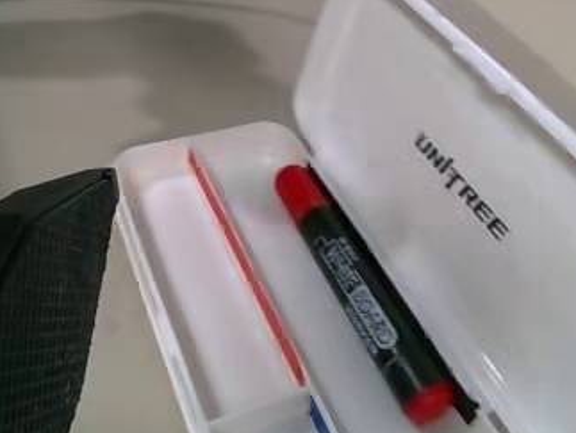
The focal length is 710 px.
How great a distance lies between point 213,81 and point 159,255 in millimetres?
130

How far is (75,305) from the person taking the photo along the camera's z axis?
86 mm

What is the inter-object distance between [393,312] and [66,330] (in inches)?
7.77

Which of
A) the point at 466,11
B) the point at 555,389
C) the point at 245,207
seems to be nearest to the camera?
the point at 555,389

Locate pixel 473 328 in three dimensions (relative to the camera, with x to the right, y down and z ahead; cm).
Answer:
(7.0, 4.2, 27.0)

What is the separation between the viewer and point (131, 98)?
0.375 meters

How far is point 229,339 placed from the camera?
0.273 metres

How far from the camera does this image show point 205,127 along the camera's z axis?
14.40 inches

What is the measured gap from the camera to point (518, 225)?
244 mm

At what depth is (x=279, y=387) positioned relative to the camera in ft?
0.852

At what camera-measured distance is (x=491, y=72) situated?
0.787 feet

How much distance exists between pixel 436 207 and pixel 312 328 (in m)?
0.068

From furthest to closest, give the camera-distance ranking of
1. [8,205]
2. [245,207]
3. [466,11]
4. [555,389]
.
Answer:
[466,11] → [245,207] → [555,389] → [8,205]

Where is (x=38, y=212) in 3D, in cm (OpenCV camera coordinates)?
(-2.7, 0.0, 7.7)

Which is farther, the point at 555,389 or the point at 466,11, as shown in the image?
the point at 466,11

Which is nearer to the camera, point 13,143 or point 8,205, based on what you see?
point 8,205

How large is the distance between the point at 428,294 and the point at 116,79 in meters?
0.212

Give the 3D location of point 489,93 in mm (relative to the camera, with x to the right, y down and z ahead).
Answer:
(71, -43, 243)

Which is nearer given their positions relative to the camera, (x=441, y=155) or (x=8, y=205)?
(x=8, y=205)

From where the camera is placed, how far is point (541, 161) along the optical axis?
0.753ft

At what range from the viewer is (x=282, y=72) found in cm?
40.0

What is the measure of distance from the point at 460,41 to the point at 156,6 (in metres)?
0.252

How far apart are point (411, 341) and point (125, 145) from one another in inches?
6.94
